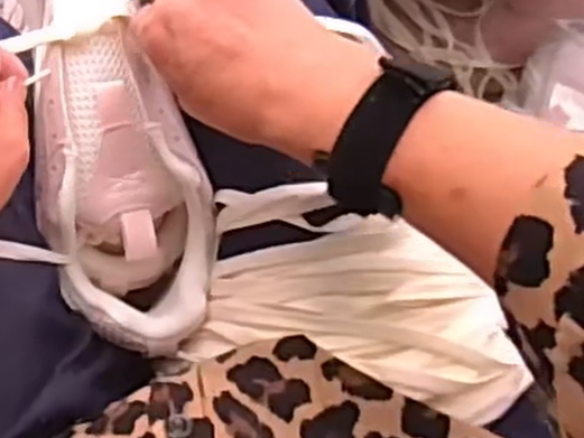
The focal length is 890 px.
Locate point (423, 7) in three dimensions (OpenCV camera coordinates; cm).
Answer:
(12.4, -21.0, 89.8)

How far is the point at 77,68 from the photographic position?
432 millimetres

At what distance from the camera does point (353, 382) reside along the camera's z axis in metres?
0.406

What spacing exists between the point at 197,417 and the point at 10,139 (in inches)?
5.54

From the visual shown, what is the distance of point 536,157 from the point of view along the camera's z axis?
0.317 m

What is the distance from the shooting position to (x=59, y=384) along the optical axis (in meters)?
0.432

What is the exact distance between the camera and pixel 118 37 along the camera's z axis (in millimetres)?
439

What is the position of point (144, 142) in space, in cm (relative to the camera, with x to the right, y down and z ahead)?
(-7.6, -3.8, 44.6)

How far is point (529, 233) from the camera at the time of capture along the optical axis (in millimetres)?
309

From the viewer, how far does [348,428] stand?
0.400 metres

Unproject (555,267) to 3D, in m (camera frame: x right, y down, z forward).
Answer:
(0.079, 0.013, 0.305)

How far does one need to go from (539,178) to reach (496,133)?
0.94 inches

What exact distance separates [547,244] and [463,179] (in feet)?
0.109

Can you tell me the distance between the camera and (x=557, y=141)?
321 mm

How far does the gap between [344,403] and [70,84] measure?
0.195m

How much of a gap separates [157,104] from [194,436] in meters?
0.166

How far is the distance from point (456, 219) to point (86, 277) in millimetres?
218

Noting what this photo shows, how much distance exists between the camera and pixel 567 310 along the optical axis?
0.998 ft
